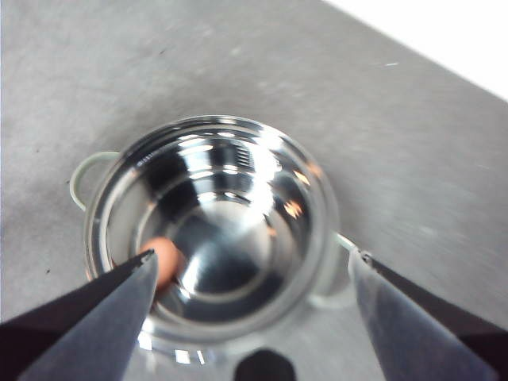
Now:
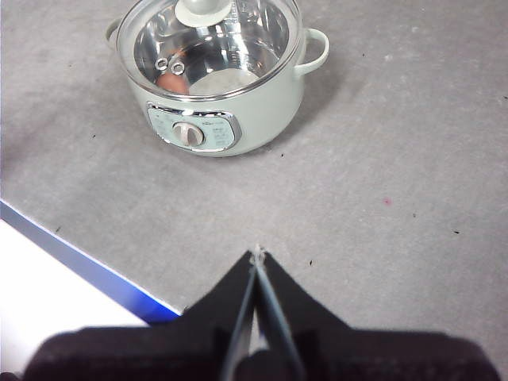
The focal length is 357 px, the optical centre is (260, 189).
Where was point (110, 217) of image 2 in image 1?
out of view
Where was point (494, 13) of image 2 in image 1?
out of view
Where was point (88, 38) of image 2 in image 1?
[67, 113]
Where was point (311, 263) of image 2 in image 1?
out of view
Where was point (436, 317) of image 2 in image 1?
out of view
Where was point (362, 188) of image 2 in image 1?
out of view
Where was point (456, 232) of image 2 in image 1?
out of view
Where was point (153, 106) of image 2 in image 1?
hidden
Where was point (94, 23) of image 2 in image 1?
[79, 91]
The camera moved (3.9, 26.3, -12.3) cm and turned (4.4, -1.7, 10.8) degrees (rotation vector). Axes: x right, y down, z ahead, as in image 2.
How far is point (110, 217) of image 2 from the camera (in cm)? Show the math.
In image 1: out of view, so can't triangulate
Estimated depth: about 49.3 cm
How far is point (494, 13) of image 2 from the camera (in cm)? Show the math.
In image 1: out of view, so can't triangulate
Estimated depth: about 61.4 cm
